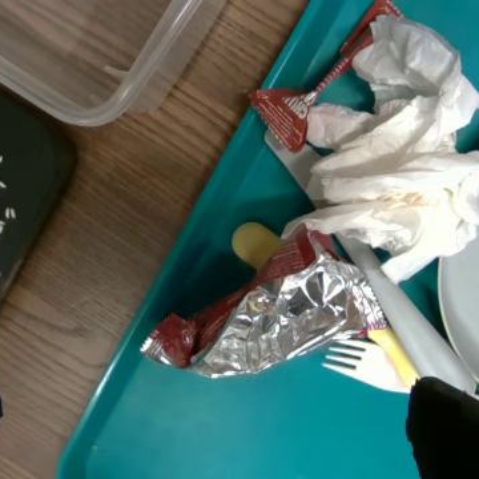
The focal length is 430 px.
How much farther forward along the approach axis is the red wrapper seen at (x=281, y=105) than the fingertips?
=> 14 centimetres
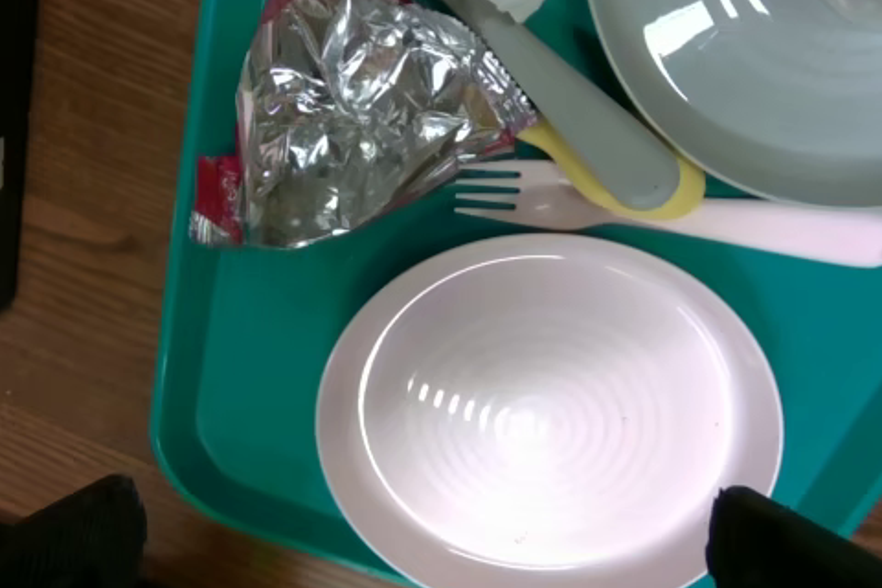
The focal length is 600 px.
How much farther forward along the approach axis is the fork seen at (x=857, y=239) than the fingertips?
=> 12 centimetres
